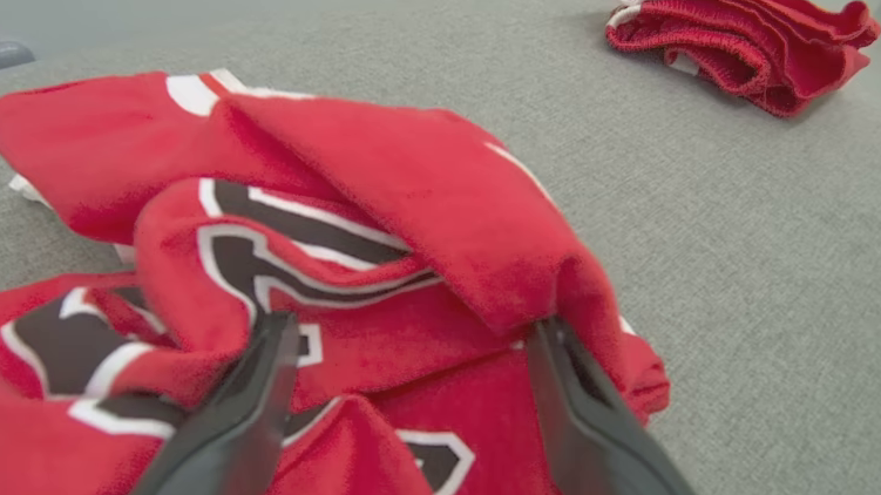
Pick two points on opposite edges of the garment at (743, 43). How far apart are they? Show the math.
Real size ≈ 14.0 cm
Edge pixels: (610, 16), (862, 67)
Size in the image = √((862 - 610)² + (67 - 16)²) = 257 px
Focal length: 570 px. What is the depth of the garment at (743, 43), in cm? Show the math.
Distance from the camera = focal length · real size / size in the image = 570 · 14.0 / 257 = 31.1 cm
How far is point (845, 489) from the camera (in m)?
0.183
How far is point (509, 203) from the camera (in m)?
0.097
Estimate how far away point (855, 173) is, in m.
0.319
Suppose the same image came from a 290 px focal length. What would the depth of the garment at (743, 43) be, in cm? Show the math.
Distance from the camera = focal length · real size / size in the image = 290 · 14.0 / 257 = 15.8 cm
